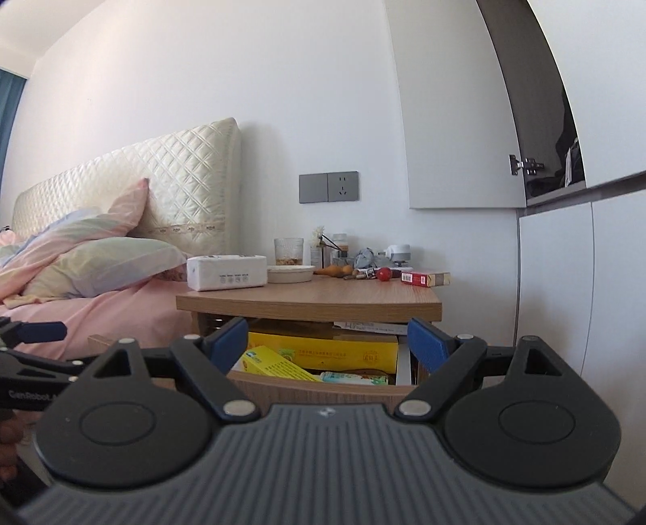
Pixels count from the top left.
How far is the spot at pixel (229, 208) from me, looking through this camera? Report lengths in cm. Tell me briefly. Somewhere near 80.3cm.
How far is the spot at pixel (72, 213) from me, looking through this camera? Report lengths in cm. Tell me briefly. Somewhere near 72.9cm.
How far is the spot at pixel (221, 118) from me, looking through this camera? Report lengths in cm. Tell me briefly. Somewhere near 89.5cm.
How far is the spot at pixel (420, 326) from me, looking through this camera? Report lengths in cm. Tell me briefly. Somewhere near 11.8cm.
